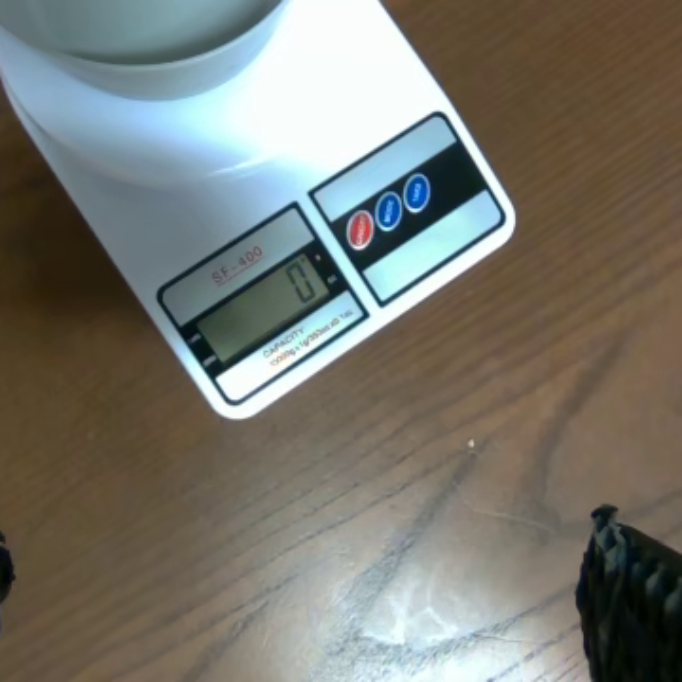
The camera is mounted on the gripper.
Moving straight along its axis, the tool tip reaches the level of the display after 0.16 m.
To bring the tool in line with the blue MODE button near (417, 190), nudge it right.
With the gripper as reference, the scale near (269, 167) sits to the left.
Ignoring sideways offset, the scale is ahead of the fingertips along the tool axis by 0.18 m.
The approach depth from the fingertips to the blue MODE button near (417, 190) is about 0.19 m.
